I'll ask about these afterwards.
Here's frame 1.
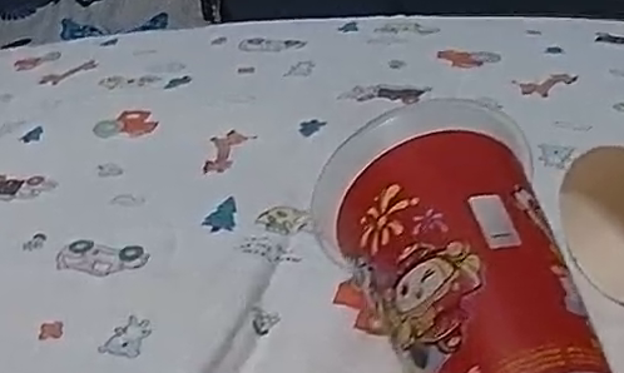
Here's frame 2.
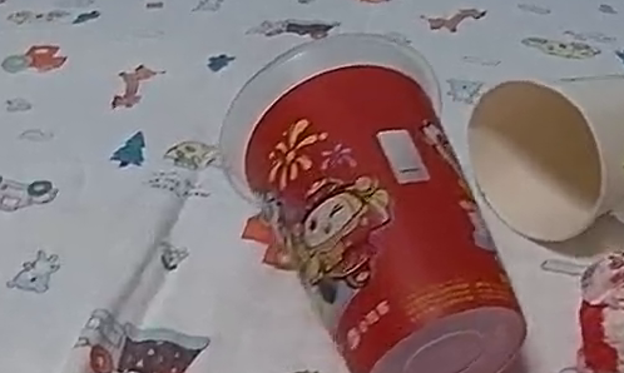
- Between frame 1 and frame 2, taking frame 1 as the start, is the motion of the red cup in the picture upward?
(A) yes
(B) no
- A
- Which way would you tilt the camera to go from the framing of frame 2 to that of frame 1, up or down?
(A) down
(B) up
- B
